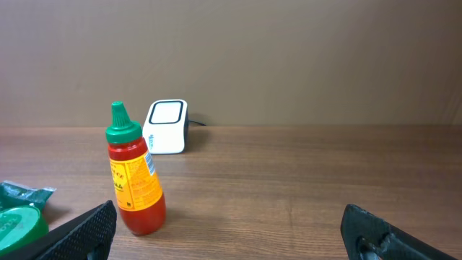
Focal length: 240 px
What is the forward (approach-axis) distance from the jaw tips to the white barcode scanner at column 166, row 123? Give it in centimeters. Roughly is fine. Approximately 40 cm.
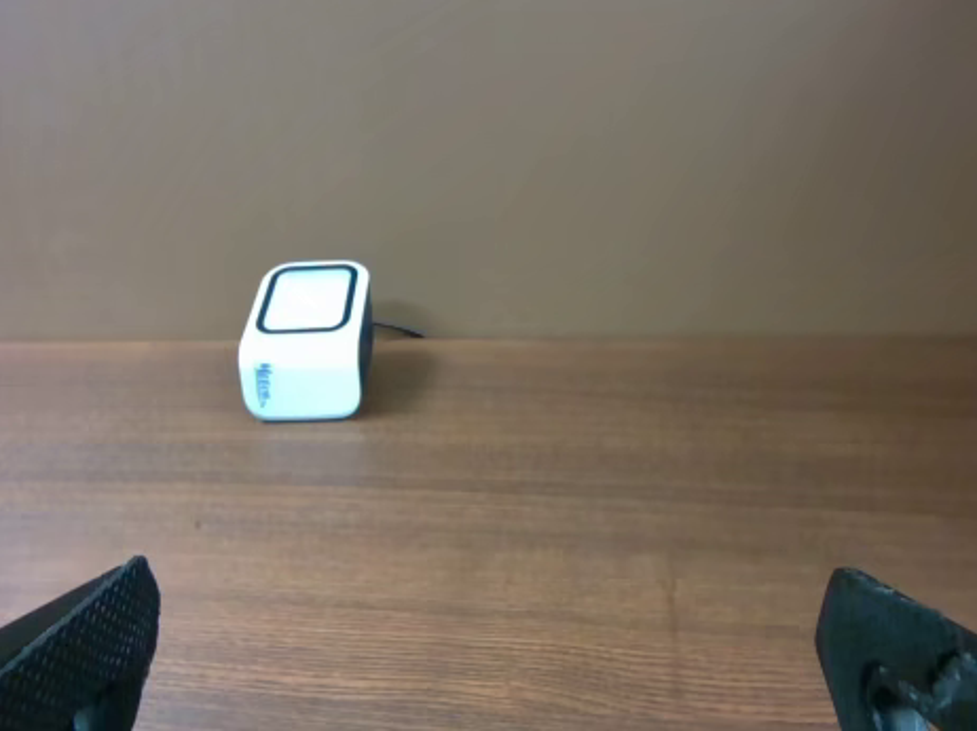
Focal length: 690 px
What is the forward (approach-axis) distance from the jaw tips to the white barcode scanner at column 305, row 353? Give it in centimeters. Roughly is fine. Approximately 38 cm.
